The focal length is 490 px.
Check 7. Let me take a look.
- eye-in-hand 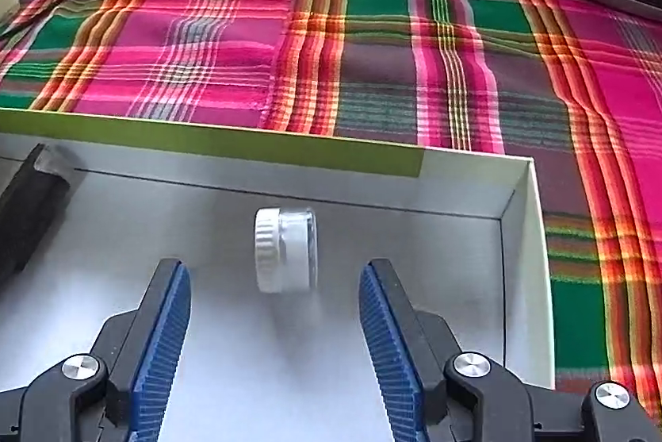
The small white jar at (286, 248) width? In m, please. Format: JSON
{"result_m": 0.019}
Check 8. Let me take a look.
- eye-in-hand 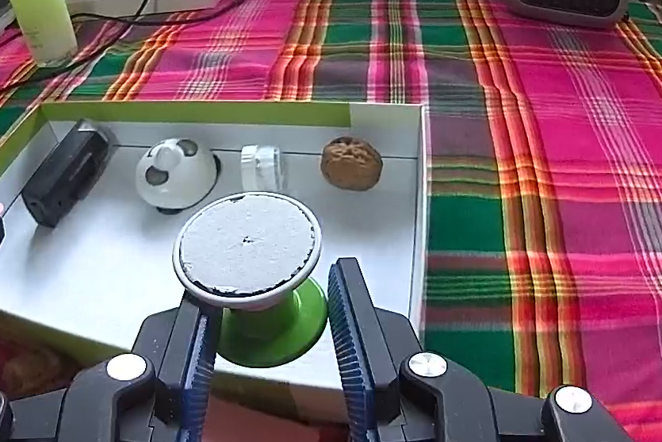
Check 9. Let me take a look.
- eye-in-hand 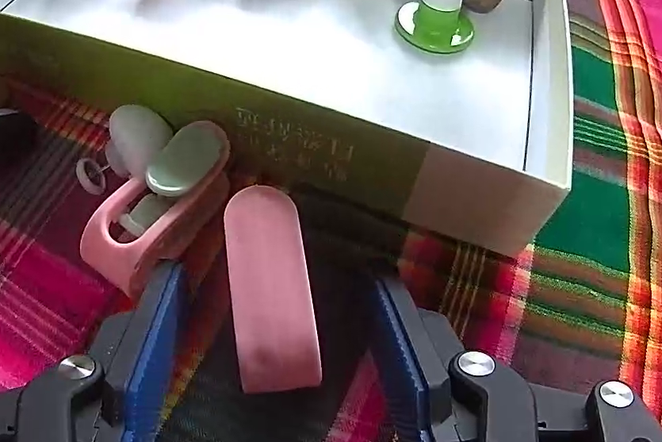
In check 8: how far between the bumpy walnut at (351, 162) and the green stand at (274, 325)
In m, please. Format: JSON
{"result_m": 0.129}
